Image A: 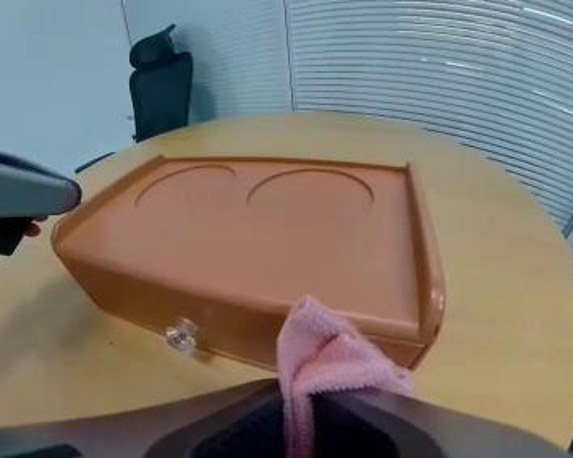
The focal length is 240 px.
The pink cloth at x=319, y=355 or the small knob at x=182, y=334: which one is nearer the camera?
the pink cloth
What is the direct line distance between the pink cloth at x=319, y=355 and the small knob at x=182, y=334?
7.6 cm
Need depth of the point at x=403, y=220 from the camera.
12.6 cm
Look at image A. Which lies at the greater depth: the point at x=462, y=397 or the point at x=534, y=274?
the point at x=534, y=274
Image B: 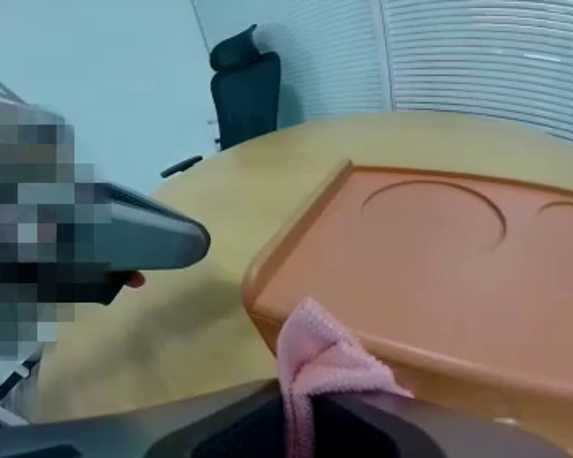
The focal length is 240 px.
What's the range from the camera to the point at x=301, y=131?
68.4 cm
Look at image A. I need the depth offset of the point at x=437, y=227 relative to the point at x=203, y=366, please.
9.5 cm
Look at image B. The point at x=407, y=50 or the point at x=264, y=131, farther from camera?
the point at x=264, y=131
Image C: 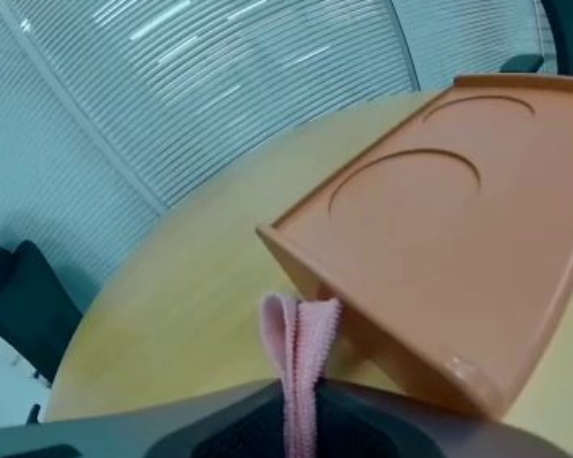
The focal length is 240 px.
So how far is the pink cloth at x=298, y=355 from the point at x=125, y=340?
34.2 cm
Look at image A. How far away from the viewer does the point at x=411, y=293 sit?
8.7 cm
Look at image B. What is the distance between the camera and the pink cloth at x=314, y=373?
8.5 cm
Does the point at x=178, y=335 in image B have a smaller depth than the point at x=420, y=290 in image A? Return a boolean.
false
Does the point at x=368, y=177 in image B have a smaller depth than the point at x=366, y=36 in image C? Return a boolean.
true
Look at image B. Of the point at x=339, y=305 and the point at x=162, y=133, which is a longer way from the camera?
the point at x=162, y=133
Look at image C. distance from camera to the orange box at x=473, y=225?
8.2 cm
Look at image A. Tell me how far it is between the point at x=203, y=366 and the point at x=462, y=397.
16.0 cm
